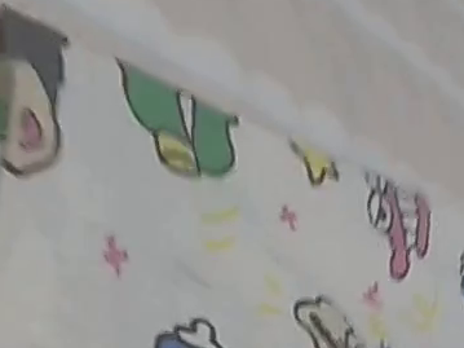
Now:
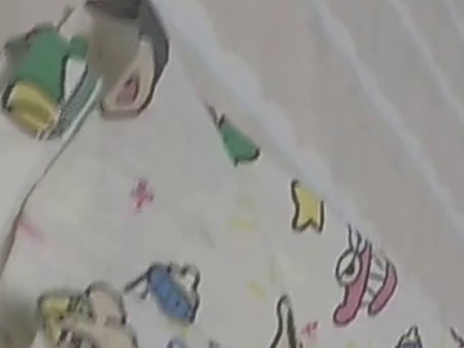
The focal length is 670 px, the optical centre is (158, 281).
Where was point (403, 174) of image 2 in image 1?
[419, 91]
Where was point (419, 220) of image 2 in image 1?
[450, 135]
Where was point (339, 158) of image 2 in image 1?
[347, 102]
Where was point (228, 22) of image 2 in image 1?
[176, 1]
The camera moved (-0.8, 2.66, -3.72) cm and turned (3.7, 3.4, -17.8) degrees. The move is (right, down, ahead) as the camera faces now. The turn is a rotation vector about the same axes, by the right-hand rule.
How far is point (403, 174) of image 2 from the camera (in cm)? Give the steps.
In image 1: (419, 91)
Lens distortion: too large to triangulate
Depth by eye ≈ 34.7 cm
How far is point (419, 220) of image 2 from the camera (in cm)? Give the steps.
In image 1: (450, 135)
Lens distortion: too large to triangulate
Depth by eye ≈ 36.0 cm
